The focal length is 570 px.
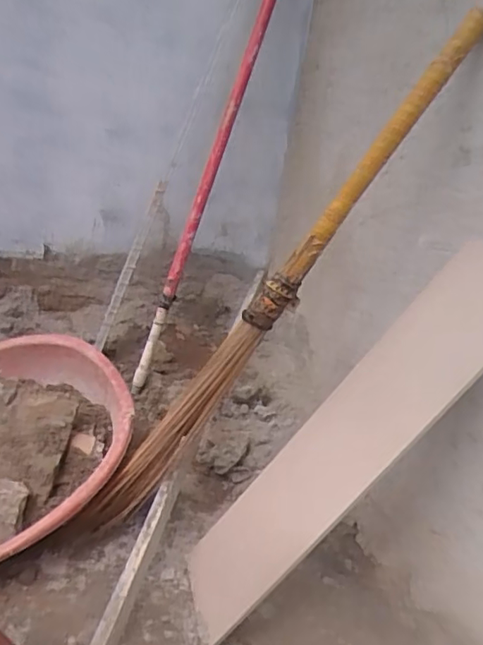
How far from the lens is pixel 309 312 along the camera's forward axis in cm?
112.8

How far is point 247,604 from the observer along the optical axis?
0.700 meters

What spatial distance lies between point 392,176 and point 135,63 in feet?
1.722

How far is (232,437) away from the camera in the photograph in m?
1.056

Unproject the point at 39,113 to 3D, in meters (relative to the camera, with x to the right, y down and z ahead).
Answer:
(-0.380, -0.394, 1.059)

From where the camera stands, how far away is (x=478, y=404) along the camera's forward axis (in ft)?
2.197

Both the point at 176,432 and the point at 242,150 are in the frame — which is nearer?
the point at 176,432

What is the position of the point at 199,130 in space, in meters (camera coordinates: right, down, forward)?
(-0.079, -0.366, 1.071)

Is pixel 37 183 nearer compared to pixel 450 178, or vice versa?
pixel 450 178

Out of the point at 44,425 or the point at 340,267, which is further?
the point at 340,267

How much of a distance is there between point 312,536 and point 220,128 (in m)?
0.708

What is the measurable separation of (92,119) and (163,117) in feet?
0.453

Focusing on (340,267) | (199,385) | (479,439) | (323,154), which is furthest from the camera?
(323,154)

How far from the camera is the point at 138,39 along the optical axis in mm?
994

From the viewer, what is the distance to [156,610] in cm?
74.8

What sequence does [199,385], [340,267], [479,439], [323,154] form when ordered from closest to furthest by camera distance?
[479,439] < [199,385] < [340,267] < [323,154]

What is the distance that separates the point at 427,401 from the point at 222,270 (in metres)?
0.776

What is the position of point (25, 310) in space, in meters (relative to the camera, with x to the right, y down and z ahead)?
(-0.480, -0.028, 1.251)

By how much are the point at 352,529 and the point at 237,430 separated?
0.293 m

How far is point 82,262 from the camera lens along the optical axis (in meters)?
1.248

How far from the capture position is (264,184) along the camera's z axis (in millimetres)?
1246

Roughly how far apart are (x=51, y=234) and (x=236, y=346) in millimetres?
629

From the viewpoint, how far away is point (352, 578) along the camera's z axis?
0.817 meters
